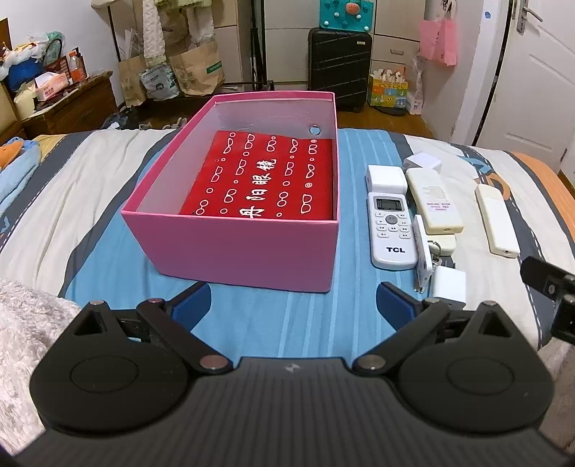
[INFO] the spot at [512, 271]/the spot at [383, 73] farther from lens: The spot at [383, 73]
[INFO] the spot at [469, 110] depth from viewpoint: 106 cm
[INFO] range to the spot at [80, 216]: 37 cm
